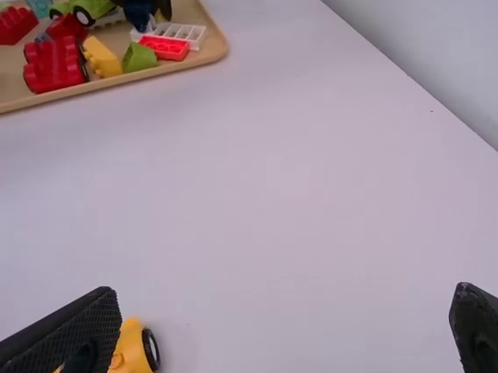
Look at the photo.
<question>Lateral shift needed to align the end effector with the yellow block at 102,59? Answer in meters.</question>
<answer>0.21 left</answer>
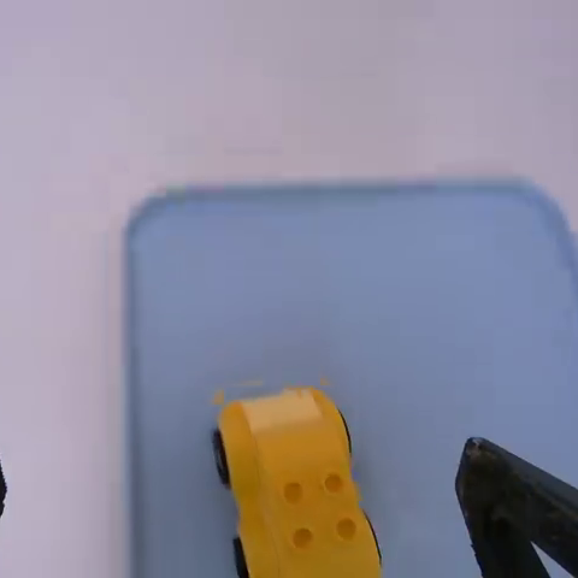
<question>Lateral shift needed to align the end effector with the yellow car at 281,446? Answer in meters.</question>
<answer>0.02 right</answer>
